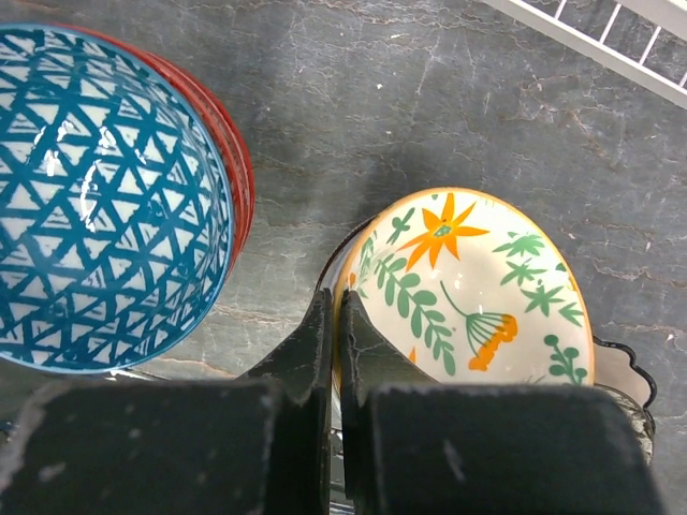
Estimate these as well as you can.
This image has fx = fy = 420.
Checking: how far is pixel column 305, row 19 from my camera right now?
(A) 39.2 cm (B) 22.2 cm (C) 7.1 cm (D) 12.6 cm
(B) 22.2 cm
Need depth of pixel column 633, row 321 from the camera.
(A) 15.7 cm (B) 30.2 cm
(B) 30.2 cm
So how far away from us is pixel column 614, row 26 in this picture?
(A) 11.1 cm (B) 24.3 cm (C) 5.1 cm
(B) 24.3 cm
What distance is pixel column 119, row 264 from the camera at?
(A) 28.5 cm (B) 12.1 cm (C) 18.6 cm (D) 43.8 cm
(C) 18.6 cm
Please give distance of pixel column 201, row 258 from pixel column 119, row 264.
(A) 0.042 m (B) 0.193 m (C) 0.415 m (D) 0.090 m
(A) 0.042 m
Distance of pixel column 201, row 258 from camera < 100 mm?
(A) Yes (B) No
(B) No
